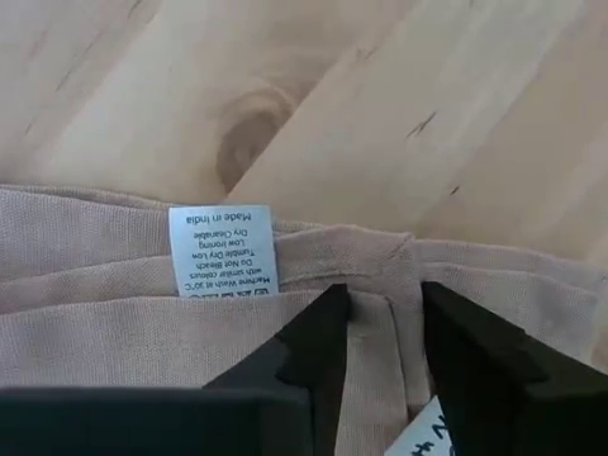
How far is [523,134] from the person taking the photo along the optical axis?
0.108 m

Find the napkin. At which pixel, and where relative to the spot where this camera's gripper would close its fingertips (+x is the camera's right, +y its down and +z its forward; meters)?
[384, 294], offset (0.000, -0.002, 0.000)

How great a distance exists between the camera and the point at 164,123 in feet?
0.372

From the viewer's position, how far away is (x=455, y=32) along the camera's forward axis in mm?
108

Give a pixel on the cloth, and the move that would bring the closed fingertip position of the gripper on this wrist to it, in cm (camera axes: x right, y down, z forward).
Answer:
(128, 316), offset (-6.8, 0.4, 0.8)

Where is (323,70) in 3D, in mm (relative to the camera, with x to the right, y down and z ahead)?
(6, -42, 110)

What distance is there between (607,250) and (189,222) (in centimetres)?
11.7

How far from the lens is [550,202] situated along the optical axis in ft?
0.355

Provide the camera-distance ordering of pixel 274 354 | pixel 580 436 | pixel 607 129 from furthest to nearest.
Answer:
pixel 607 129
pixel 274 354
pixel 580 436

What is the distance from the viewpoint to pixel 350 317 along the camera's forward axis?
111mm

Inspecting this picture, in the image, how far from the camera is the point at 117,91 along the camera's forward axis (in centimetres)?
11.4

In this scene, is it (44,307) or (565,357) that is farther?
(44,307)

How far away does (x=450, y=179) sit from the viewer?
0.110 metres

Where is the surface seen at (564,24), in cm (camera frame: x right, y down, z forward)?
(7.1, -5.6, 10.5)

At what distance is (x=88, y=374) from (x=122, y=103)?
0.074 meters

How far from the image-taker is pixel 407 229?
0.111m

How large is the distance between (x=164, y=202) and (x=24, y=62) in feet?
0.166

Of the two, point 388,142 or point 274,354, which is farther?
point 388,142

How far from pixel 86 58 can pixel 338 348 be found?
0.325ft
